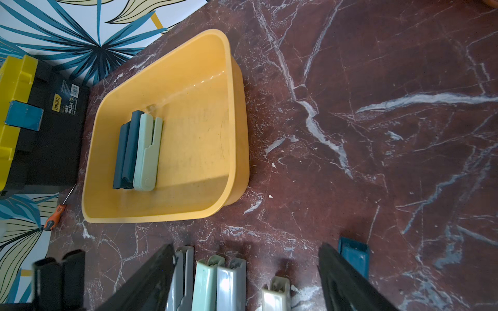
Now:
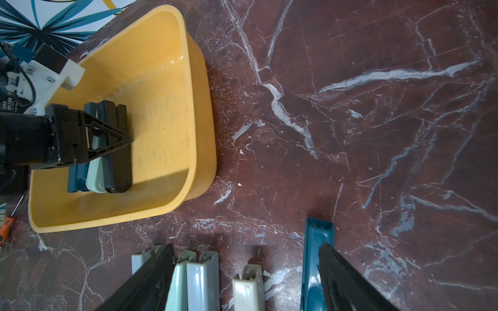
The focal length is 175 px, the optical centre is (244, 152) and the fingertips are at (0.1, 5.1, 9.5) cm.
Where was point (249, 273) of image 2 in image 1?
[277, 285]
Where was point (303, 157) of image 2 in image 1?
[337, 175]
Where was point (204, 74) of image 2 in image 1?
[242, 89]
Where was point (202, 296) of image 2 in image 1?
[231, 301]
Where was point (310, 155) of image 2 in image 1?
[345, 174]
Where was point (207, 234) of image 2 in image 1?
[236, 241]
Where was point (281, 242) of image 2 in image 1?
[310, 258]
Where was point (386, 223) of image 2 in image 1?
[429, 253]
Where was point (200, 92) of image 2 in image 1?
[239, 106]
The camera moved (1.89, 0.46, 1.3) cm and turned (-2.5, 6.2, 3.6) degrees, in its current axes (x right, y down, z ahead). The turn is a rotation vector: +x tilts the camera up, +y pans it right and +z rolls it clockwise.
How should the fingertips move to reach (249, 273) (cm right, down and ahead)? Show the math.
Match in image 1: (277, 285)
Lens distortion: small
With the camera's turn undone = (277, 285) rotated by (2.5, -6.2, -3.6) degrees = (265, 270)
Disparity in x = 265 - 249 = 16 px
Pixels from centre = 265 - 244 = 21 px
Depth = (focal length * move right - pixels from centre * move ahead) / disparity = (175 * 1.89 - 21 * 1.3) / 16 = (330.75 - 27.3) / 16 = 303.45 / 16 = 19.0 cm
Right of the camera ~ 0.5 cm
Down from the camera ~ 12.3 cm
Offset = (right, down, depth) - fingertips = (0.5, 12.3, 19.0) - (0.1, 5.1, 9.5) = (0.4, 7.2, 9.5) cm
Would the fingertips close on that exact spot? no
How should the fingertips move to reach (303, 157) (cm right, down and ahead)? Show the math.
Match in image 1: (337, 175)
Lens distortion: small
With the camera's turn undone = (337, 175) rotated by (2.5, -6.2, -3.6) degrees = (315, 161)
Disparity in x = 315 - 303 = 12 px
Pixels from centre = 315 - 244 = 71 px
Depth = (focal length * move right - pixels from centre * move ahead) / disparity = (175 * 1.89 - 71 * 1.3) / 12 = (330.75 - 92.3) / 12 = 238.45 / 12 = 19.9 cm
Right of the camera = (x - centre x) * depth / focal length = (303 - 244) * 19.9 / 175 = 6.7 cm
Down from the camera = (y - centre y) * depth / focal length = (157 - 152) * 19.9 / 175 = 0.6 cm
Offset = (right, down, depth) - fingertips = (6.7, 0.6, 19.9) - (0.1, 5.1, 9.5) = (6.6, -4.5, 10.4) cm
Would the fingertips close on that exact spot? no
